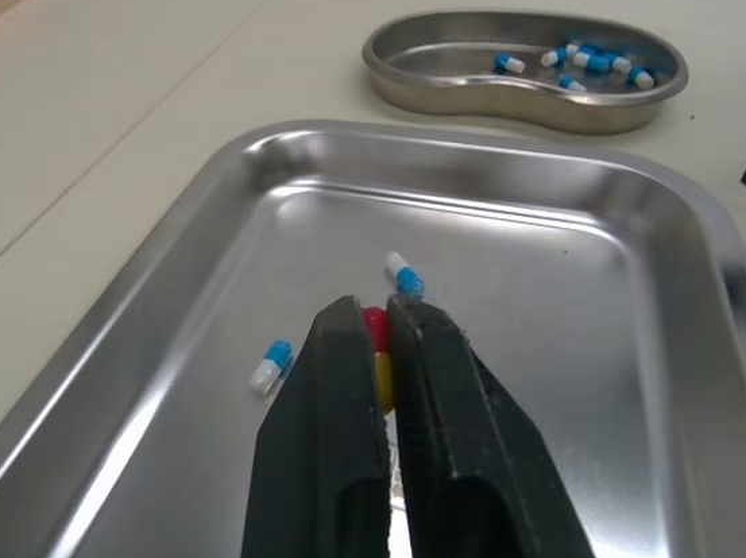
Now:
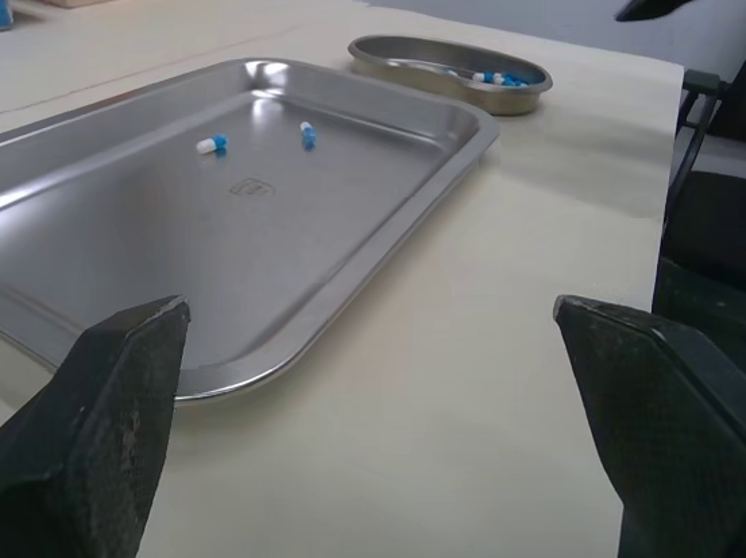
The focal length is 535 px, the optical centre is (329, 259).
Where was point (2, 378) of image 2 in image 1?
out of view
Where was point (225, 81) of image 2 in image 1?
[230, 193]
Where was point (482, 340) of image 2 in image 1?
out of view
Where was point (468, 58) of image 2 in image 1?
[521, 28]
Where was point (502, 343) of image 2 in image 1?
out of view
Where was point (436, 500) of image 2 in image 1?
out of view
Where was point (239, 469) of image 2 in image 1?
out of view
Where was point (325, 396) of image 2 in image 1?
out of view
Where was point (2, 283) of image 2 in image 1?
out of view
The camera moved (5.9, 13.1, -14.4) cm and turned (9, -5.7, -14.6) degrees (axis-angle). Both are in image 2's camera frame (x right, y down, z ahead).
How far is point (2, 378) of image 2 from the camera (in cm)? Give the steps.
Match in image 1: out of view, so can't triangulate
Depth by eye ~ 16.5 cm
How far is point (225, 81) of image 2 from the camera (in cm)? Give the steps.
Match in image 1: (230, 193)
Lens distortion: small
With the camera's turn undone = (230, 193) rotated by (-9, 5.7, 14.6) degrees = (293, 261)
Shift in y = 261 - 81 = 180 px
Pixels from centre = 261 - 259 = 2 px
Depth = (focal length * move down - pixels from centre * move ahead) / shift = (535 * 13.1 - 2 * (-14.4)) / 180 = (7008.5 - (-28.8)) / 180 = 7037.3 / 180 = 39.1 cm
